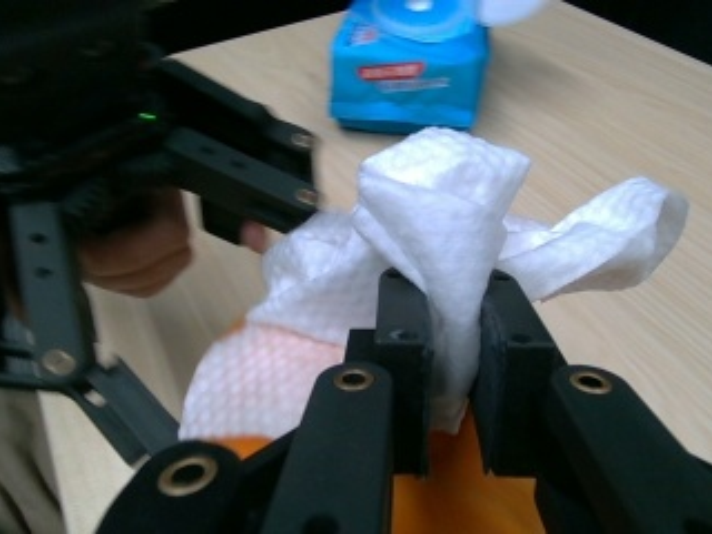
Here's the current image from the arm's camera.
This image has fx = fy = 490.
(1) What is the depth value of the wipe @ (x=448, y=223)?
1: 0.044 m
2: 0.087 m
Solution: 2: 0.087 m
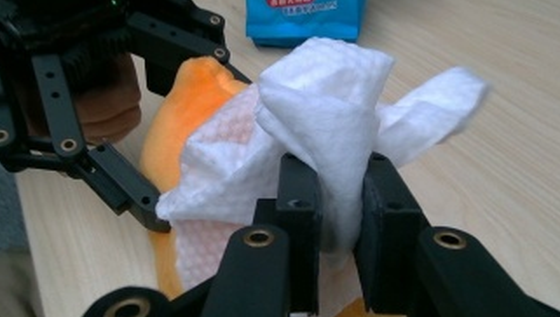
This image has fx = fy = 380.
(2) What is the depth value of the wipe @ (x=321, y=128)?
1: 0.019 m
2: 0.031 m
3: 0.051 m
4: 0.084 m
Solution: 4: 0.084 m
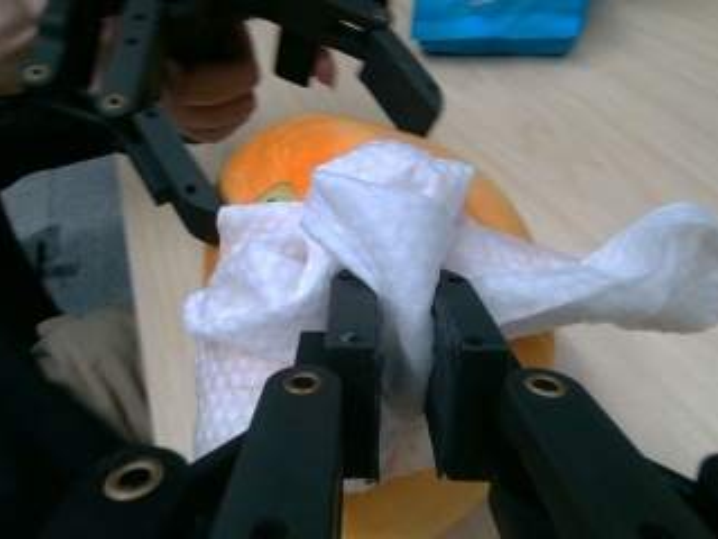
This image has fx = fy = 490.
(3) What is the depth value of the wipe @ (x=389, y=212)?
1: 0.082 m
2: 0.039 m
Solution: 1: 0.082 m
